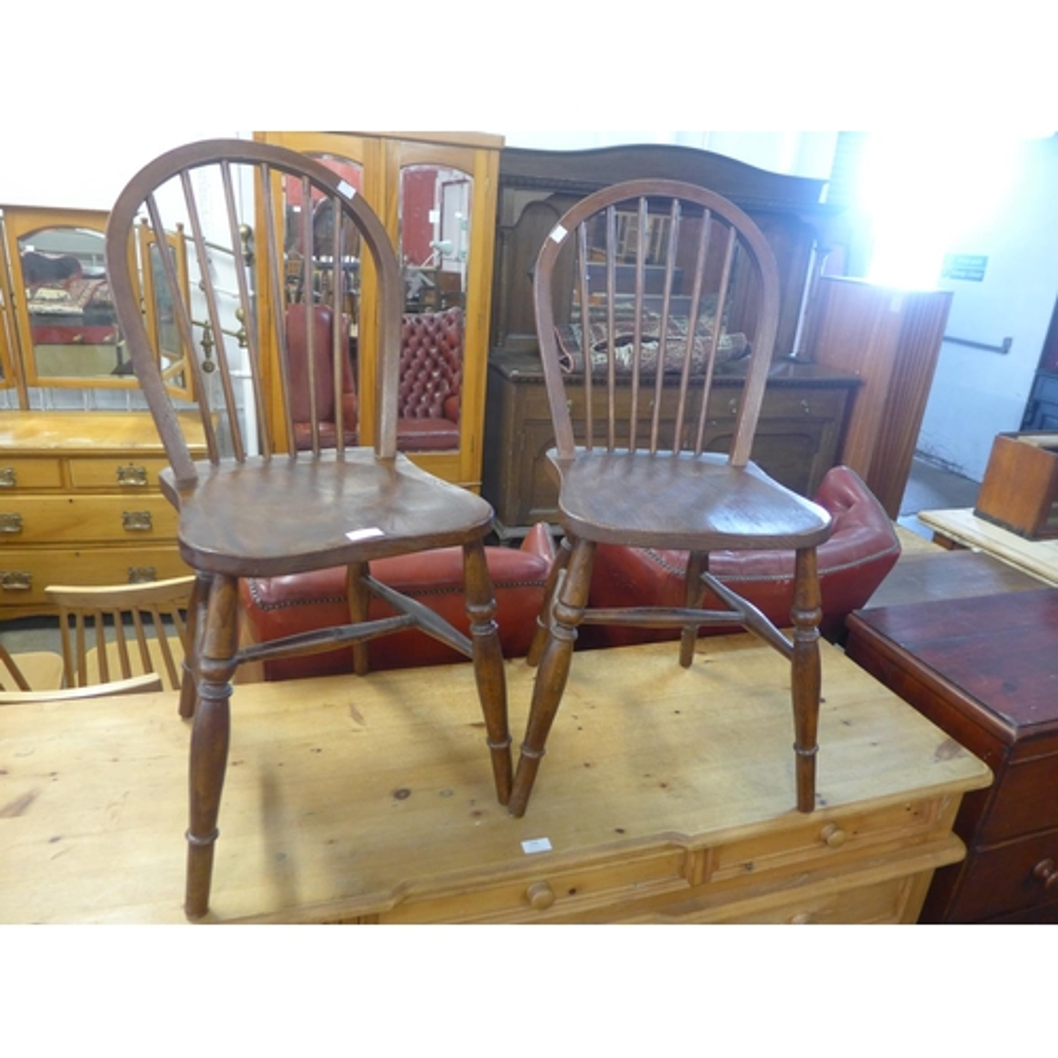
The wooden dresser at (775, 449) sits 4.01m from the camera.
